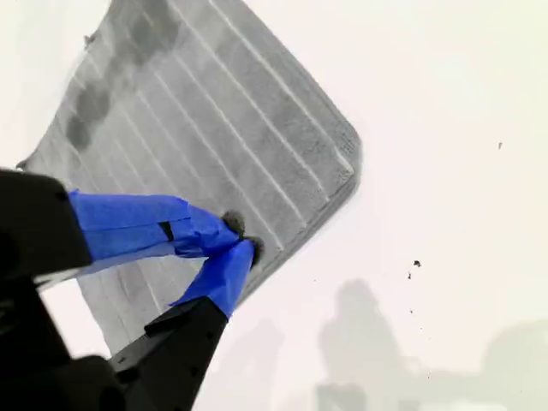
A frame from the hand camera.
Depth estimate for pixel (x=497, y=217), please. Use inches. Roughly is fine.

about 8 inches

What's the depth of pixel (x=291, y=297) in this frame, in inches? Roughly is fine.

about 11 inches

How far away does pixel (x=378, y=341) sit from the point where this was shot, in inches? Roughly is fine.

about 9 inches

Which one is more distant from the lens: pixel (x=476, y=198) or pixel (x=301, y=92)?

pixel (x=301, y=92)

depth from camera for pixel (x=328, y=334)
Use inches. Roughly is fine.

about 10 inches

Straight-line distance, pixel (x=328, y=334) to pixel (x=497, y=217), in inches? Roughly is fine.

about 5 inches

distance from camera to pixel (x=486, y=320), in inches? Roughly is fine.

about 8 inches

